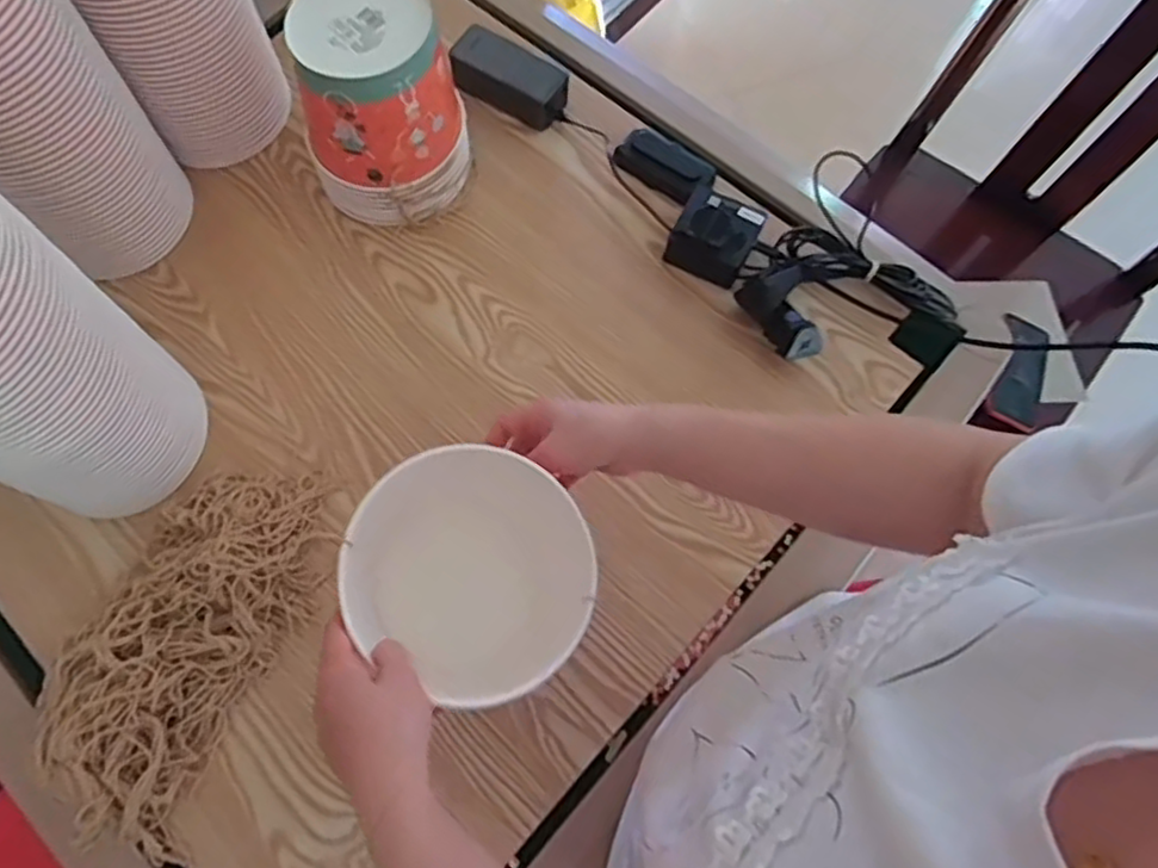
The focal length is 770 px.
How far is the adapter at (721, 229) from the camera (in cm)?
77.5
